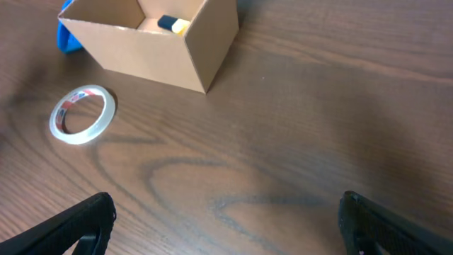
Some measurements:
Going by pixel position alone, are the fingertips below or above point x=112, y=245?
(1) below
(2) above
2
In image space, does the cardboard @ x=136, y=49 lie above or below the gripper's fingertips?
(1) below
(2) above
2
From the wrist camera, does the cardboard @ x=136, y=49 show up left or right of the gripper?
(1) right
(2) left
2
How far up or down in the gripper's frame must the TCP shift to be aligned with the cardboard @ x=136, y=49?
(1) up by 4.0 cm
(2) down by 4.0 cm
1
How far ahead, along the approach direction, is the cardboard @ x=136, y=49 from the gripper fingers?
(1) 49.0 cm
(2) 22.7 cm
2
